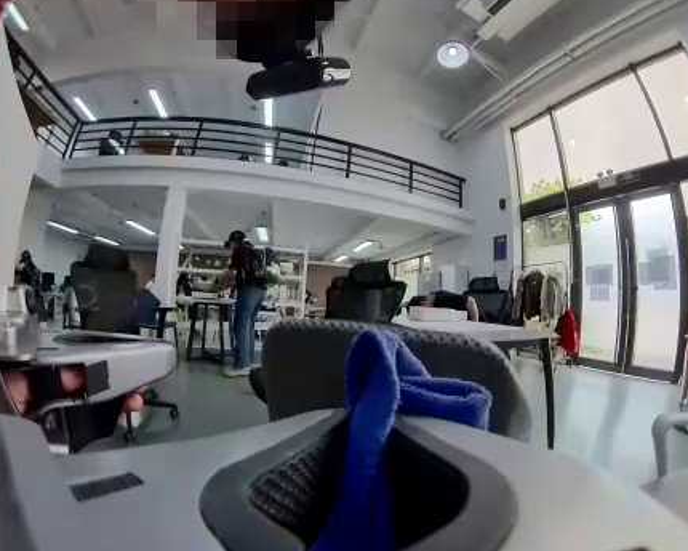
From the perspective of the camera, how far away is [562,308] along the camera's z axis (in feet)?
9.053

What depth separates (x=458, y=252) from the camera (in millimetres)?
5253

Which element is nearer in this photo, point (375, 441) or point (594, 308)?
point (375, 441)

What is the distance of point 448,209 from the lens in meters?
4.731

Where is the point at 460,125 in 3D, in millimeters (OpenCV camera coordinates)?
(2545, -3468, 4709)

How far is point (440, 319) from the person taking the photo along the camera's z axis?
1.497 meters

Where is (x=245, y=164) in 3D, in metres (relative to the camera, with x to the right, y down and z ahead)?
(-1.624, -1.822, 3.735)

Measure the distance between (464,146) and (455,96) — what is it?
53.36 inches

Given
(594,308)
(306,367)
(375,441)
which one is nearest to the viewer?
(375,441)

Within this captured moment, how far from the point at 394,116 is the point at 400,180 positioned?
1.635 meters

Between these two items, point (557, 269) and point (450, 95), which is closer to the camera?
point (557, 269)

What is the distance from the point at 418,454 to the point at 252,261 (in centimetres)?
279.9

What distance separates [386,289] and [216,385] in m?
1.897

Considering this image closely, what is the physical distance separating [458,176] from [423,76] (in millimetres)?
2555

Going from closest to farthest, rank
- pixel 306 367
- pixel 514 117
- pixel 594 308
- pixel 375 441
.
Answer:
pixel 375 441 < pixel 306 367 < pixel 594 308 < pixel 514 117

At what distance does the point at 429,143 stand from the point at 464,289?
347.8cm

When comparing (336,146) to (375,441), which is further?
(336,146)

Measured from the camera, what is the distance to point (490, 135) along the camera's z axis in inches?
173.39

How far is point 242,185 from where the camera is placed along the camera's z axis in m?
3.783

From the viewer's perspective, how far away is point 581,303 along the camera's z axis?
2.743 meters

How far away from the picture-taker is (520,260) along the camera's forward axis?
151.47 inches

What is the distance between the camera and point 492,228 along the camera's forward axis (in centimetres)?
434.9

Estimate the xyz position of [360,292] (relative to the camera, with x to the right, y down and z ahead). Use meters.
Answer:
(0.101, 0.101, 1.453)
